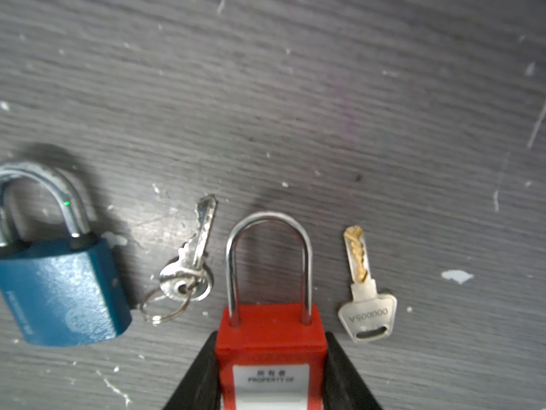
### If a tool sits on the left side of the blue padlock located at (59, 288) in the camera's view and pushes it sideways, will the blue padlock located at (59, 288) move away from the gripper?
No

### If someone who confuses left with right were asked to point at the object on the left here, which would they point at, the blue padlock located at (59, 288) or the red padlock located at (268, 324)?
The red padlock

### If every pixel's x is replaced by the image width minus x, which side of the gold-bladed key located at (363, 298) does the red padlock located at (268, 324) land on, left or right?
Right

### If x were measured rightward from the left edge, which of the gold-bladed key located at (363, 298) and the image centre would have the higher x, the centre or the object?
The object

